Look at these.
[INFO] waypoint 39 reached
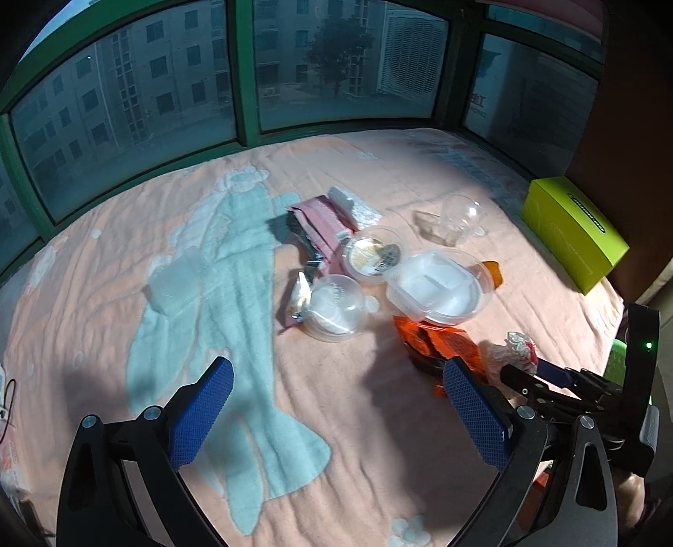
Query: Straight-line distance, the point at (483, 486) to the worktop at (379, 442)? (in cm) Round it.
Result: About 12 centimetres.
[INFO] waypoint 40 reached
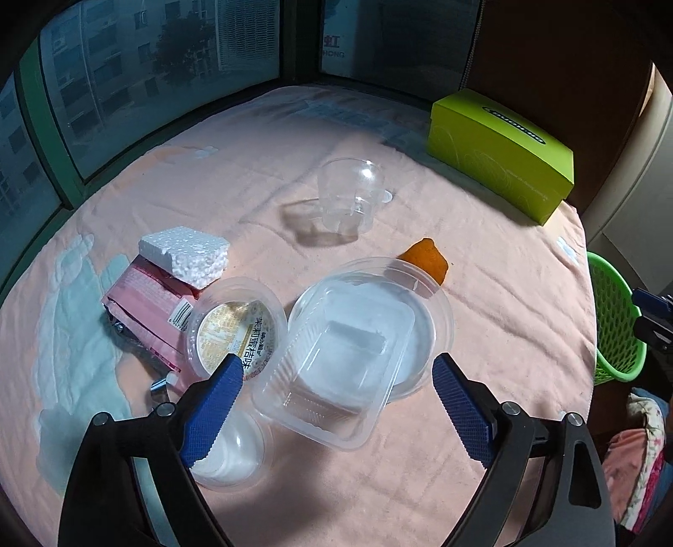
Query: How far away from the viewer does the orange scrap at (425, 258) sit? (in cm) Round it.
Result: About 20 centimetres.
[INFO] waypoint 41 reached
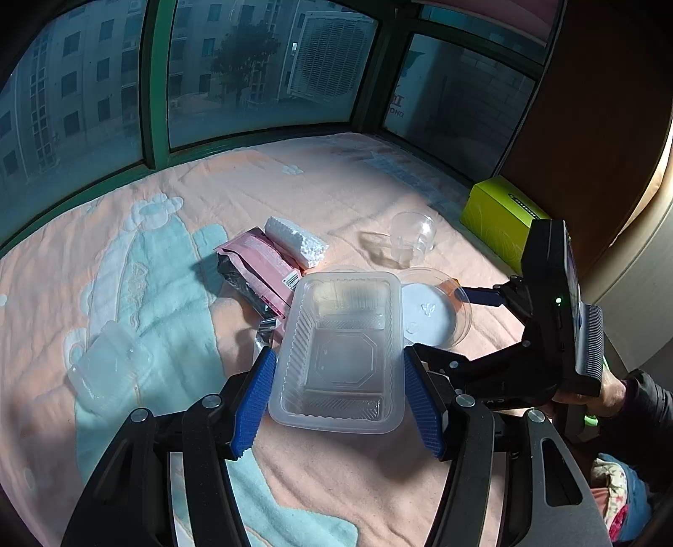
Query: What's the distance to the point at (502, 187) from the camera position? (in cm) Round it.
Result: About 40 centimetres.
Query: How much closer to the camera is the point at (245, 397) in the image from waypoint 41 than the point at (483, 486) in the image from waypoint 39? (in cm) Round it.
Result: 7 centimetres.
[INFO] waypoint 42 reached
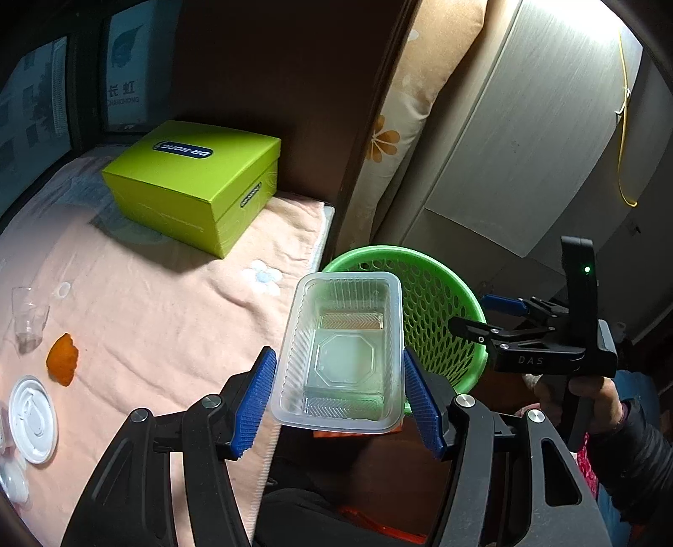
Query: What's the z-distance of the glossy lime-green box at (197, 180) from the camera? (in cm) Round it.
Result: About 21 centimetres.
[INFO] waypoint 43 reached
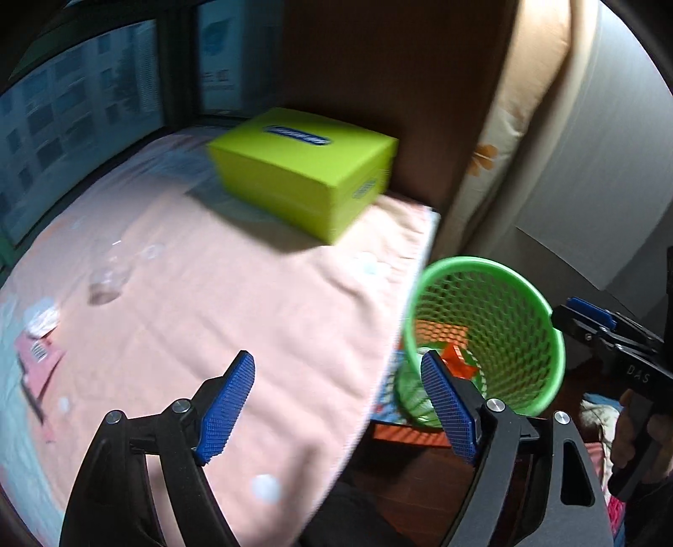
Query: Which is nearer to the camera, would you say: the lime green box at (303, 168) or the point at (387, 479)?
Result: The lime green box at (303, 168).
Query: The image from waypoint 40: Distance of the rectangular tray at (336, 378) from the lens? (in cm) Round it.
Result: About 15 centimetres.
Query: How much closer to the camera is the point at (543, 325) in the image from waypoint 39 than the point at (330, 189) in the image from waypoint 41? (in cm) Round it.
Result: 16 centimetres.
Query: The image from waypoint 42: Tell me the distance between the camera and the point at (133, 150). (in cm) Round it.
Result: About 23 centimetres.
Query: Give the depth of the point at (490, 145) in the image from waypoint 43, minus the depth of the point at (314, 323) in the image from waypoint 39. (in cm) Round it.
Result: 23 centimetres.
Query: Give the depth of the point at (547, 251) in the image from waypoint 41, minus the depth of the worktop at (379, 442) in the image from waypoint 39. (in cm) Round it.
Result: -8 centimetres.
